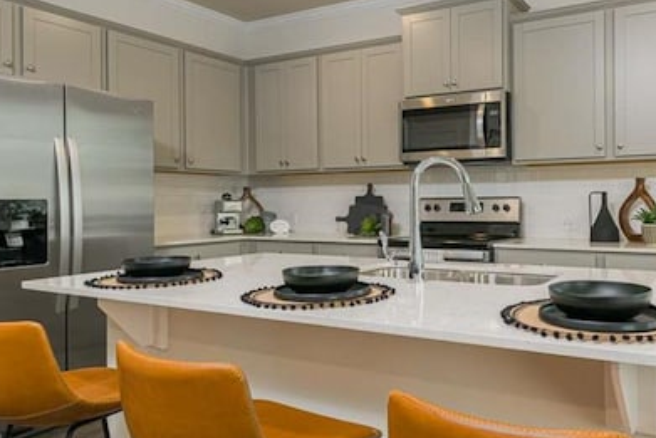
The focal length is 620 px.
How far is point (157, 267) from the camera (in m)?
1.904
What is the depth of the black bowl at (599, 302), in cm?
116.8
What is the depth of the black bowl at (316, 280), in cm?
155.9
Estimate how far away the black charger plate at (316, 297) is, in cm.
153.6
